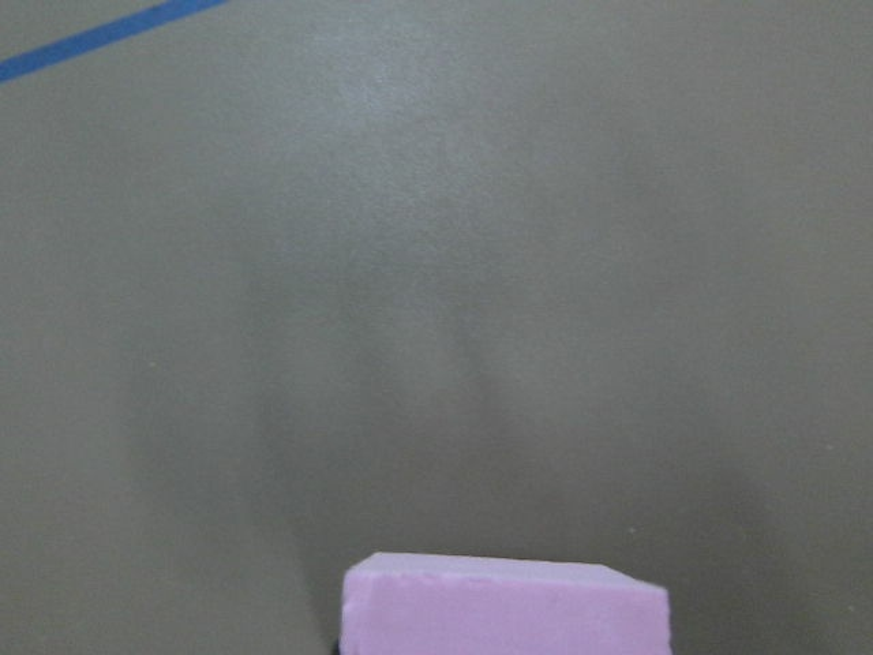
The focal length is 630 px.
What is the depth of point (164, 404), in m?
0.21
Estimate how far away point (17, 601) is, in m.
0.19
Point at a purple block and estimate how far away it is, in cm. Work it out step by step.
Location: (407, 603)
Edges: (343, 603), (667, 603)
Span in the image = 667 - 343 = 324 px
True span: about 6.6 cm
Depth = focal length * true span / span in the image = 630 * 6.6 / 324 = 12.8 cm
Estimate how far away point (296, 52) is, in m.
0.24
